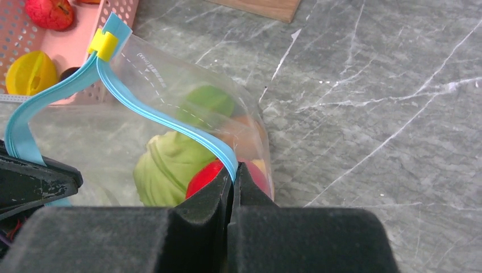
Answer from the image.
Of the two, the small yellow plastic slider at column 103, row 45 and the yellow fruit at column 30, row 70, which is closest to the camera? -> small yellow plastic slider
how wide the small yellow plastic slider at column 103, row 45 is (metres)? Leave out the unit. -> 0.012
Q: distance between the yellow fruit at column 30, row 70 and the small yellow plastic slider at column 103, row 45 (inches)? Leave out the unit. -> 17.0
